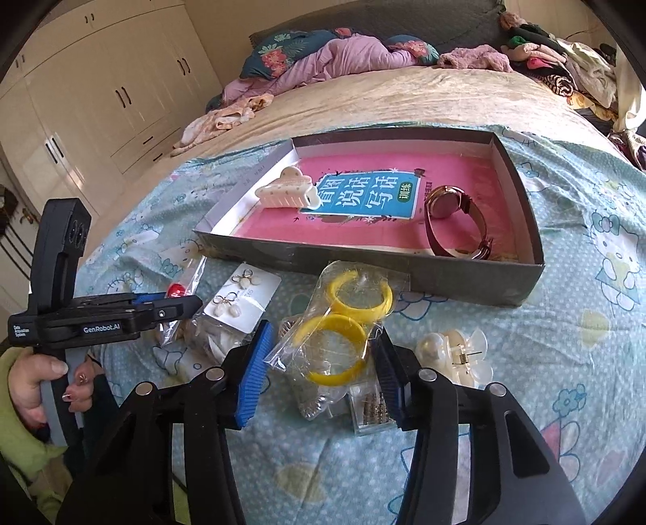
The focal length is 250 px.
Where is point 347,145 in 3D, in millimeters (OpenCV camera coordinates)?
(38, -171, 323)

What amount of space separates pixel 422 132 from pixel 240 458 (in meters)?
0.380

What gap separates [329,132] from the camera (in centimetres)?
32.3

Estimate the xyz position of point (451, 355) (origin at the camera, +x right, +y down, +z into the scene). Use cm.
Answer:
(6.9, 4.8, 11.1)

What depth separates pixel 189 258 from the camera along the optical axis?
0.886 feet

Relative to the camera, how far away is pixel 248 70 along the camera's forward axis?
39.88 inches

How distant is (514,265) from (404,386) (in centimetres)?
9.5

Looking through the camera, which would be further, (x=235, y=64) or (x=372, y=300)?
(x=235, y=64)

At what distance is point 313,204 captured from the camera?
0.256 m

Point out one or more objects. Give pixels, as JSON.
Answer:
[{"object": "yellow bangle bag", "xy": [343, 323]}]

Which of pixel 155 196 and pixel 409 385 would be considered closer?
pixel 409 385

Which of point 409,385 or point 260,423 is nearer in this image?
point 409,385

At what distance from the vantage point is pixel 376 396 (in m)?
0.115

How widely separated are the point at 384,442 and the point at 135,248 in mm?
451

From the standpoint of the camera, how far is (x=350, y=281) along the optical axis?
14.4 cm

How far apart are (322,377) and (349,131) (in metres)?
0.319

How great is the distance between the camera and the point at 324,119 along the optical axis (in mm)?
501

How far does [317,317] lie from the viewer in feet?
0.393
